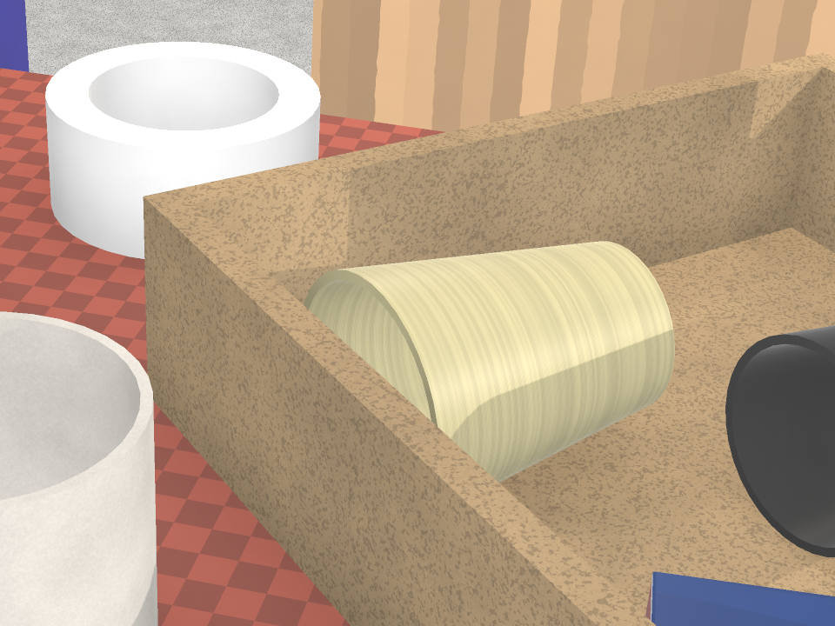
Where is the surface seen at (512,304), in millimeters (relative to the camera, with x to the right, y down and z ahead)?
(28, -2, 485)

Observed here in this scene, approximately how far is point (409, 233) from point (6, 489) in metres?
0.19

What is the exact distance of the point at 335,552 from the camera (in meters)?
0.47

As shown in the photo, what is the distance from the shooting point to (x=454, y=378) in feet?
1.52

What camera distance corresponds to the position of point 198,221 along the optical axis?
0.52 m

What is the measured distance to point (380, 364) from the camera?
1.751ft

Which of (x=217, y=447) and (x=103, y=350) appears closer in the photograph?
(x=103, y=350)

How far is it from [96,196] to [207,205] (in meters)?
0.13

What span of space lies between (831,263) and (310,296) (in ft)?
0.85

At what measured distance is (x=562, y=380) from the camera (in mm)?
488

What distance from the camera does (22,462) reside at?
0.45 metres

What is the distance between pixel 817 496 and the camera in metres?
0.52

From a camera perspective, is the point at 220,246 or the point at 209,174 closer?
the point at 220,246

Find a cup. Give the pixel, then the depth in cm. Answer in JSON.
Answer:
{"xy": [510, 342], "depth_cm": 47.8}

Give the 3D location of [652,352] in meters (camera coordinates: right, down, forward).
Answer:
(0.072, 0.012, 0.512)

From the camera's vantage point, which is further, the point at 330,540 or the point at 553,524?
the point at 553,524

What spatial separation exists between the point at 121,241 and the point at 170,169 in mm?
39

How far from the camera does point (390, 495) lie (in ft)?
1.42
